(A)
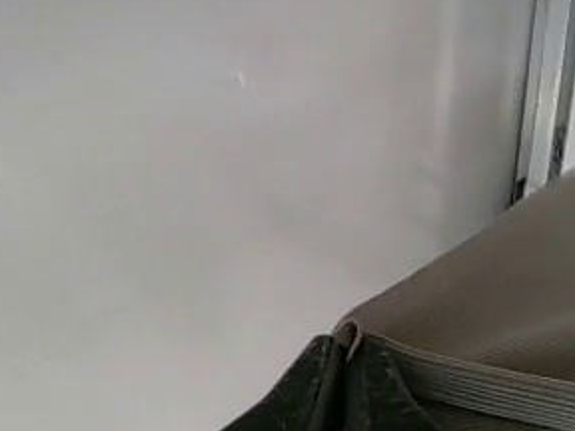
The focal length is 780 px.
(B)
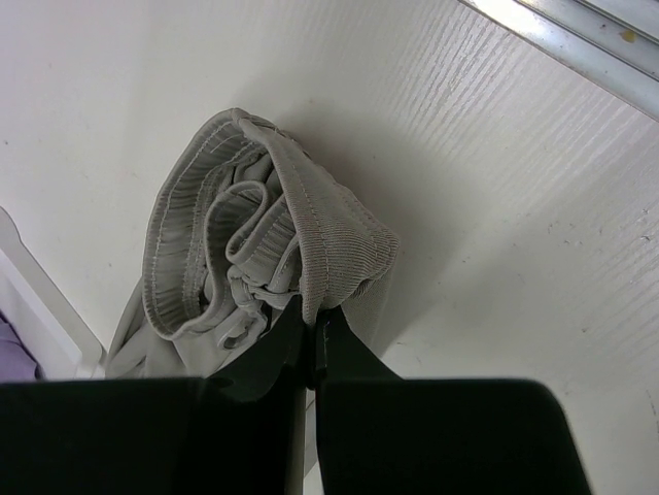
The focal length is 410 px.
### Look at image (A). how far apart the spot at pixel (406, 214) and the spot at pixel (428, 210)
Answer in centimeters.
1.3

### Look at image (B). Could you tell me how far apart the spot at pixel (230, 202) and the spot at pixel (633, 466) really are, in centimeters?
21.4

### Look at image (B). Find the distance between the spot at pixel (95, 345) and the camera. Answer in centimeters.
39.4

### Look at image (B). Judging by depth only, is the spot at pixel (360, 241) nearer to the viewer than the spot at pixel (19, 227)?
Yes

